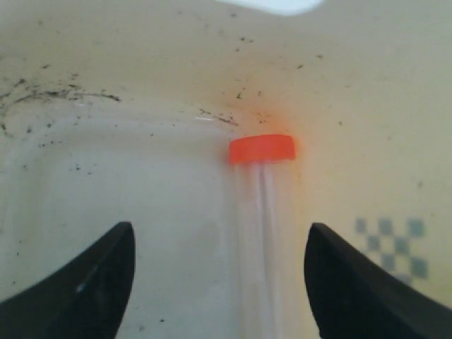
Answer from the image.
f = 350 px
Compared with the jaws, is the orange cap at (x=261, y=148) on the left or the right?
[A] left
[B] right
[B]
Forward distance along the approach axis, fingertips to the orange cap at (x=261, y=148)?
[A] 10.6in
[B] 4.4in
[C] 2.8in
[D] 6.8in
[C]
